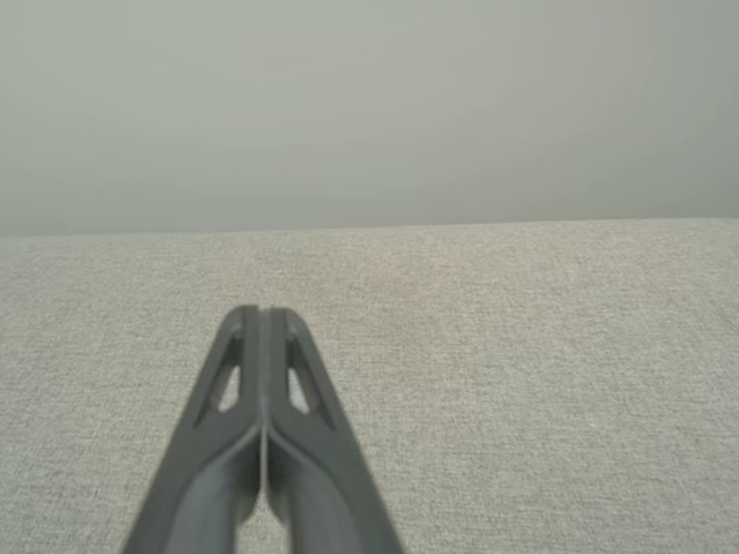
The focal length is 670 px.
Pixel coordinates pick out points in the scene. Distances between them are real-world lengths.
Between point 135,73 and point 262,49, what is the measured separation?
132 mm

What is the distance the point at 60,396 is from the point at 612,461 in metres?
0.25

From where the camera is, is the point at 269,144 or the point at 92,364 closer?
the point at 92,364

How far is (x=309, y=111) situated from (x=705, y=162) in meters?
0.36

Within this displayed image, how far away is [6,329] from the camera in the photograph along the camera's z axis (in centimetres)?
35.5

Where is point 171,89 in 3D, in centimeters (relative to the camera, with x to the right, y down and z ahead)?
(-19.4, -18.6, 62.9)

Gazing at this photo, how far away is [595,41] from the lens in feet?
1.95

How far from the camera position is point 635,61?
1.972 ft

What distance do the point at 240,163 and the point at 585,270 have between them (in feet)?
1.22

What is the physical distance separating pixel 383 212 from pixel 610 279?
31.1 cm

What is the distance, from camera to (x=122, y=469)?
0.27m

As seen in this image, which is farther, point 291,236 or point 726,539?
point 291,236

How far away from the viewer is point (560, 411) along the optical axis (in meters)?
0.31

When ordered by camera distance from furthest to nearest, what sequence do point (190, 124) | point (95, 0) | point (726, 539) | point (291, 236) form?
point (190, 124) → point (95, 0) → point (291, 236) → point (726, 539)

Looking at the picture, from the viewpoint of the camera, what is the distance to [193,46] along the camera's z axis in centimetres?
60.6

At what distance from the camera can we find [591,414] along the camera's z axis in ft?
1.03

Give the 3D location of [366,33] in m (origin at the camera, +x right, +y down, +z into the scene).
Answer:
(-0.004, -0.218, 0.595)

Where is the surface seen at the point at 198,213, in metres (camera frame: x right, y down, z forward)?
(-0.186, -0.070, 0.705)

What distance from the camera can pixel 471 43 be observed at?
59.8 centimetres

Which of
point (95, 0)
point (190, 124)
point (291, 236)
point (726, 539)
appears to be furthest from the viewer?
point (190, 124)

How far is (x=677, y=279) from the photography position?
419 millimetres

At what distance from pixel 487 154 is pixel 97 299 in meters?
0.41

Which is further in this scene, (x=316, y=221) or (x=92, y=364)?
(x=316, y=221)
